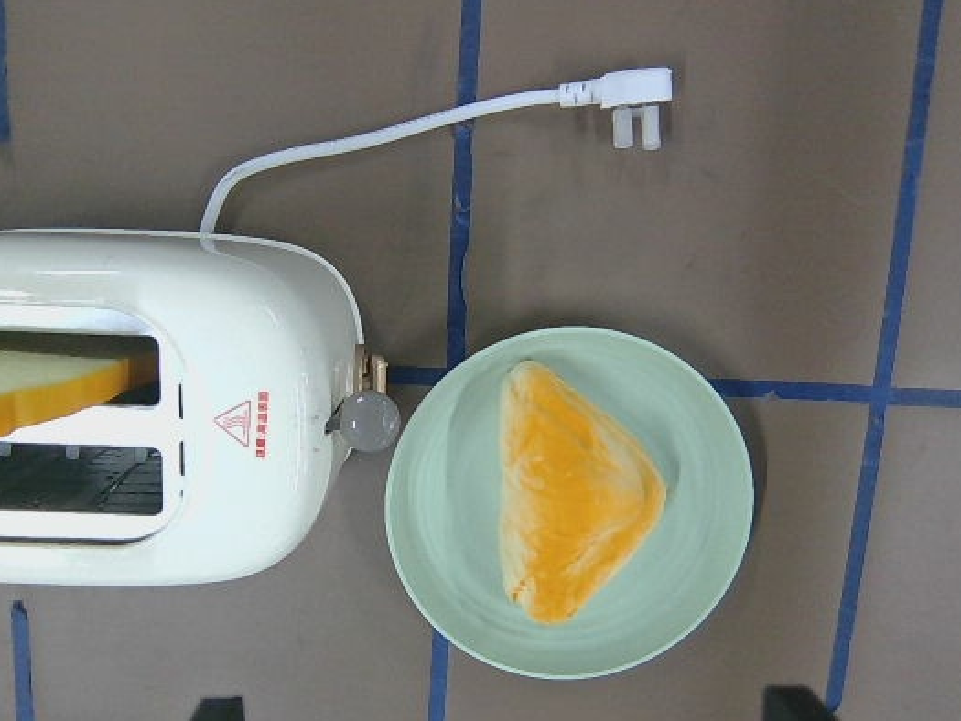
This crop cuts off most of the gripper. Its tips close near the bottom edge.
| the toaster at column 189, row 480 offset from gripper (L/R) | 10.4 centimetres to the left. |
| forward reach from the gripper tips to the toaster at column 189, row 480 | 15.8 centimetres. |
